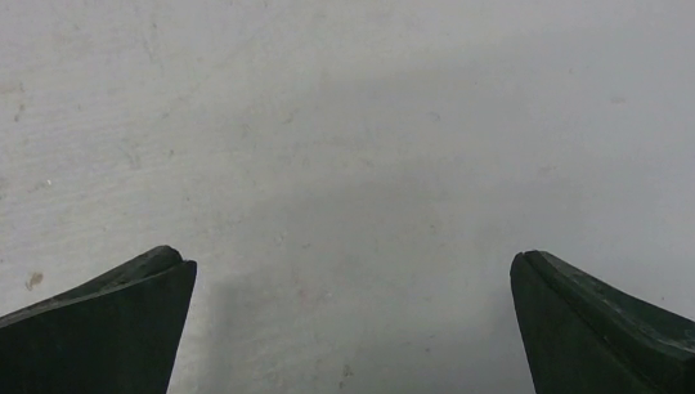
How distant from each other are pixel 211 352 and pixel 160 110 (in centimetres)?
8.9

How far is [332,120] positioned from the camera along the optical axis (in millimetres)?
210

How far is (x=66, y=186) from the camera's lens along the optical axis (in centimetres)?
19.6

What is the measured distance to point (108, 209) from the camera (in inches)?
7.67

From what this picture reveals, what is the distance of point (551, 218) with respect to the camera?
0.670ft

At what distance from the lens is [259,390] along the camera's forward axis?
0.591ft

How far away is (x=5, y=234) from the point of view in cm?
19.0

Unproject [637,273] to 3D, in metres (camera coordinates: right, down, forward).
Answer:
(0.106, 0.028, 0.200)

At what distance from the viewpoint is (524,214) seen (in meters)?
0.204

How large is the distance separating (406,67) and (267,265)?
0.308 ft

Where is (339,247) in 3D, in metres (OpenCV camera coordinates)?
(-0.003, 0.018, 0.196)

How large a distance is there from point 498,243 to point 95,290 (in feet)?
0.450

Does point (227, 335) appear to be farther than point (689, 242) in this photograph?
No

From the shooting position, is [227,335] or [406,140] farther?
[406,140]

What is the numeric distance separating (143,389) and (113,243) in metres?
0.083

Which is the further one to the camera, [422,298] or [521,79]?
[521,79]

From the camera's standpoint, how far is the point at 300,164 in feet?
0.670

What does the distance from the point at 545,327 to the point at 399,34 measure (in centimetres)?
13.8

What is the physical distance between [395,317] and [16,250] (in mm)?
129

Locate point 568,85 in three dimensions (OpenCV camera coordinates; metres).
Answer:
(0.089, -0.045, 0.222)

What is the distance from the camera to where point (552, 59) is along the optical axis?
22.5 cm
